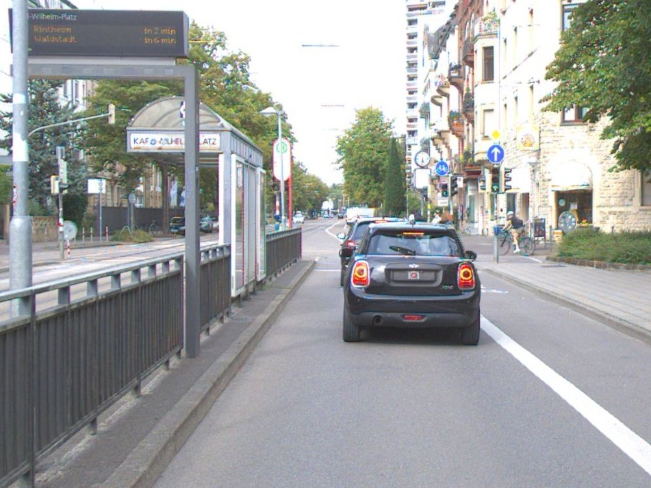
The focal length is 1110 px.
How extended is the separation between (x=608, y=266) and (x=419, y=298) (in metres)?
16.0

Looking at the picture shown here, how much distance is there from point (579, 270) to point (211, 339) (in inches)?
667

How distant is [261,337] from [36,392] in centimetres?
779

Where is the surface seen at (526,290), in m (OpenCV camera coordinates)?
(4.32, 0.96, 23.50)

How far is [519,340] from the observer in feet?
46.2

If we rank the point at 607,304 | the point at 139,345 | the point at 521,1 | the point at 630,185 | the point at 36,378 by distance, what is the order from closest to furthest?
1. the point at 36,378
2. the point at 139,345
3. the point at 607,304
4. the point at 630,185
5. the point at 521,1

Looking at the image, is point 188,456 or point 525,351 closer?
point 188,456

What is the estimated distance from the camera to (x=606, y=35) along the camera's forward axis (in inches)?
1165

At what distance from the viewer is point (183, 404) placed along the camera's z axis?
825 centimetres

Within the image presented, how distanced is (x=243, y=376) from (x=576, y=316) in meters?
8.43

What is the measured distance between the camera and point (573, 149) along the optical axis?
48.0 m

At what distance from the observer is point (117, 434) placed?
7053 millimetres

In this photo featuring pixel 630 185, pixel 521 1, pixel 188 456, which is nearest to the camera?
pixel 188 456

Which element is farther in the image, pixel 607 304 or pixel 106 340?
pixel 607 304

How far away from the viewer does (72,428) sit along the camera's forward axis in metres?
6.44

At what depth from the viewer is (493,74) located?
62752 millimetres

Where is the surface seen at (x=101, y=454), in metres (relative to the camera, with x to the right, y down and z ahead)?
(-1.27, 1.15, 6.50)

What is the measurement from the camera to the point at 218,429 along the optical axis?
8008 mm

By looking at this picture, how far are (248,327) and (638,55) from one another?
15.9 meters

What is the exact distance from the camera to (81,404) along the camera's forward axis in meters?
6.72

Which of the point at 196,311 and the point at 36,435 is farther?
the point at 196,311

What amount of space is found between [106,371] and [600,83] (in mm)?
23734

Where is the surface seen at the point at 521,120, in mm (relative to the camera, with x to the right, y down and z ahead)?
(9763, -5877, 54522)
